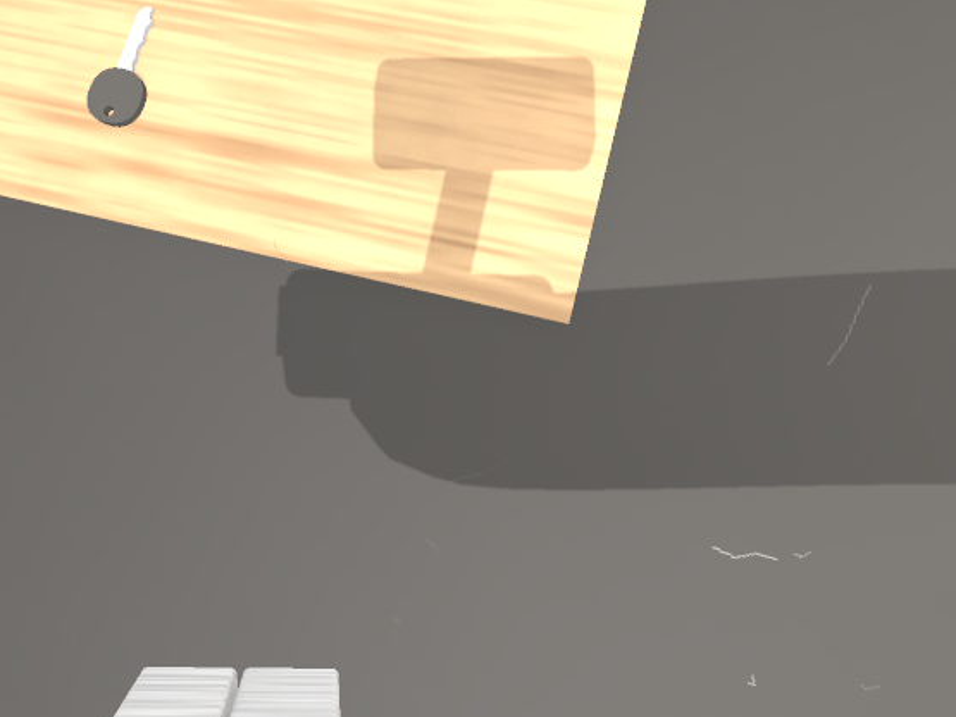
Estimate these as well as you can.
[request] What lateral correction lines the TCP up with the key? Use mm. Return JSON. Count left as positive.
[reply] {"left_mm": 98}
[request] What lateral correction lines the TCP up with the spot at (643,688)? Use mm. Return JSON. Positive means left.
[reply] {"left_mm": -84}
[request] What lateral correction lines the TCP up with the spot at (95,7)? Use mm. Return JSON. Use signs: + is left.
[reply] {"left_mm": 113}
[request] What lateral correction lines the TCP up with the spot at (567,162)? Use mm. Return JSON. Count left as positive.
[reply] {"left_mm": -64}
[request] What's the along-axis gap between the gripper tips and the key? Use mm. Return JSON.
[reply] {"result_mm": 275}
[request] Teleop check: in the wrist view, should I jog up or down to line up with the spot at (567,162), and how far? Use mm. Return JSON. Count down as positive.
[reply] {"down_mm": -19}
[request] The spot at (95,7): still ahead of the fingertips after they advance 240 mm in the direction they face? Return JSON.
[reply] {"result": true}
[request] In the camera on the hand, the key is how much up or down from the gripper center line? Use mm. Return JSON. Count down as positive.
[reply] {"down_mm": -44}
